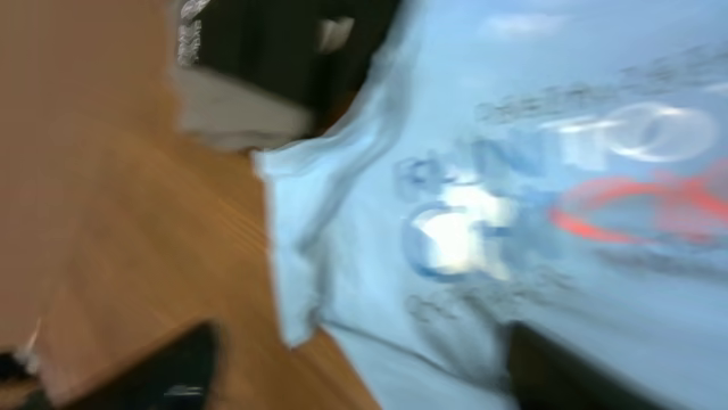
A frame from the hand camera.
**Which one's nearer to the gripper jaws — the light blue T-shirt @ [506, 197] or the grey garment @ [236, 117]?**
the light blue T-shirt

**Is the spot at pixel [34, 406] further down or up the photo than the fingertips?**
down

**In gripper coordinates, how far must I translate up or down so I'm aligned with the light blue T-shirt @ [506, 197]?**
down 3.2 cm

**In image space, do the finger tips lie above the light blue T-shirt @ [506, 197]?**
no

